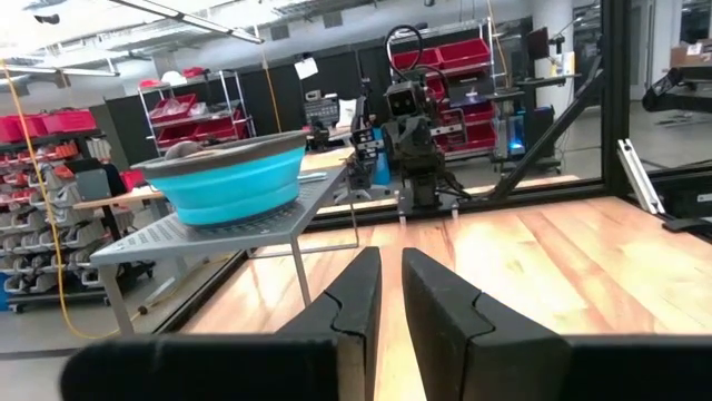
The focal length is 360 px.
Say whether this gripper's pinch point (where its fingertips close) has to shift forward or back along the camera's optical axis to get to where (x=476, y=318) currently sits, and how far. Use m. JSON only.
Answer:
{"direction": "back", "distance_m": 0.046}

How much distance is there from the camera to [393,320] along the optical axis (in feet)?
1.44

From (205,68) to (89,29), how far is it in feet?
4.20

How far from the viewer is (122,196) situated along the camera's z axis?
2263 millimetres

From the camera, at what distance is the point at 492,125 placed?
422.3cm

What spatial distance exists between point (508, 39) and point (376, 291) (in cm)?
490.9

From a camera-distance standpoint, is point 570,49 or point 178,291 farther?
point 570,49

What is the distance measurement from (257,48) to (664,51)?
4.96m

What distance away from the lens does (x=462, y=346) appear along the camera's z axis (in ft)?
0.20

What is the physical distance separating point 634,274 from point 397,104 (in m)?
0.40

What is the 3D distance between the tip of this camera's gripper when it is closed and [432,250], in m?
0.51

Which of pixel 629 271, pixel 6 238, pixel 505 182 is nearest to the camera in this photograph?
pixel 629 271

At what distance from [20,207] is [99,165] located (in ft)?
2.73

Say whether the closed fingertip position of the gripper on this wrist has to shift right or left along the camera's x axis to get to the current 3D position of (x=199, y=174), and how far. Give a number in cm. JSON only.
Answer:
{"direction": "left", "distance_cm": 15.9}

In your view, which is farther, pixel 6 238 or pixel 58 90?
pixel 58 90

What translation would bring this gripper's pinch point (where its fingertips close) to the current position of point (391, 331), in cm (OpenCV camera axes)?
(2.7, 12.8, 30.8)

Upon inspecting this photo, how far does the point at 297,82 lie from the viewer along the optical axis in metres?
4.72

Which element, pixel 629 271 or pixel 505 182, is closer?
pixel 629 271

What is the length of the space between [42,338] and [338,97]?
3.73m

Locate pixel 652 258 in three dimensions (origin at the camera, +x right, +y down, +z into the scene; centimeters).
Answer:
(38.2, 7.1, 46.4)

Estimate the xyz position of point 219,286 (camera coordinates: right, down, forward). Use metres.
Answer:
(-0.238, 0.141, 0.613)

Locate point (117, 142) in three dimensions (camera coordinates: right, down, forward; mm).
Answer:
(-3303, -848, 4878)

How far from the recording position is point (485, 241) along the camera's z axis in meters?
0.60

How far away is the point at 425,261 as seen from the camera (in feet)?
0.31

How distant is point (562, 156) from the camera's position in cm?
383.8

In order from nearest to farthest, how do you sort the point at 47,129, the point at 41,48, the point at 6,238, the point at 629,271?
1. the point at 629,271
2. the point at 47,129
3. the point at 6,238
4. the point at 41,48

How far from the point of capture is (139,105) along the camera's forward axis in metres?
4.78
